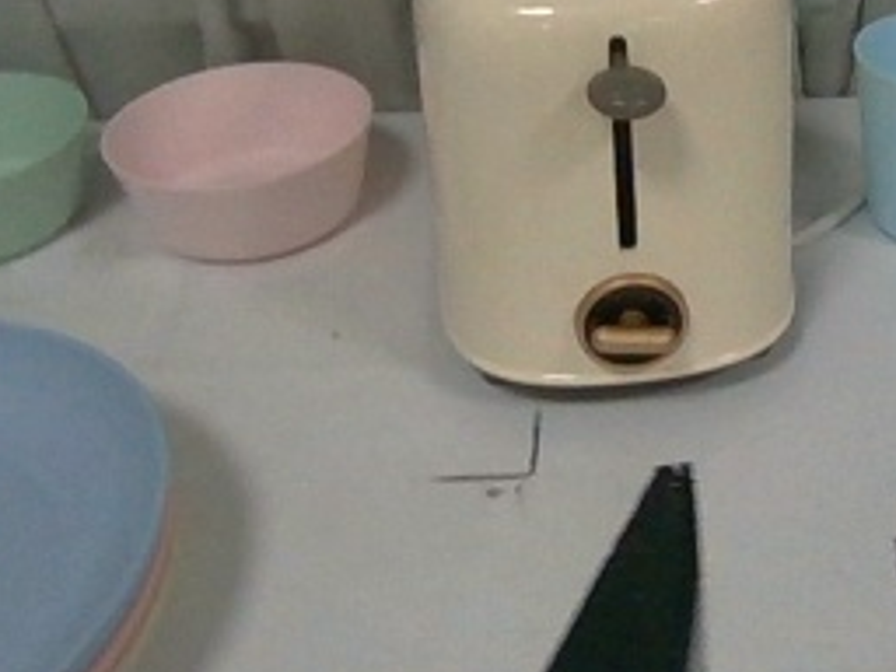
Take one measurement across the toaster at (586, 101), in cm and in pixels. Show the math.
True span ~ 12.8 cm
Opposite edges: (421, 101), (792, 101)
Span in the image = 792 - 421 = 371 px
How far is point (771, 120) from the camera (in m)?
0.483
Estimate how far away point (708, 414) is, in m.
0.515
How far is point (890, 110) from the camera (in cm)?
58.1
